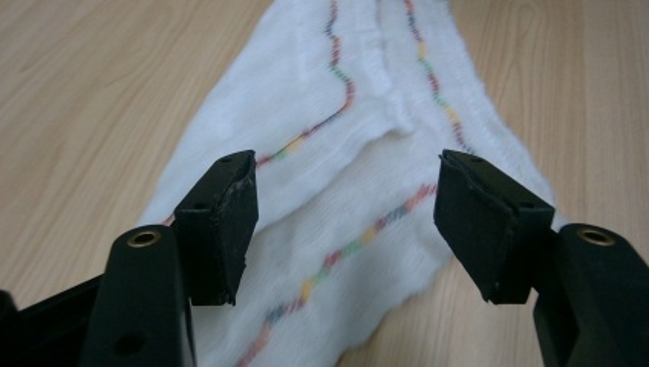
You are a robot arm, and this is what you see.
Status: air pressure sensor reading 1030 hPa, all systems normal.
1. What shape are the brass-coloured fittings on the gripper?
Round, like rings
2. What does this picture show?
It shows a black gripper over a folded white cloth with colourful stripes on a wooden-looking surface.
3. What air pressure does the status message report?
1030 hPa
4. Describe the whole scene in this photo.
A white cloth with thin multicoloured dashed stripes lies loosely folded on a light wood-grain surface. Two black gripper fingers reach in from the left and right, with the cloth visible between them.
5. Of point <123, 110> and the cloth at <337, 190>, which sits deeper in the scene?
Point <123, 110>
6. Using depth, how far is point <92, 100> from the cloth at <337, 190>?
162mm
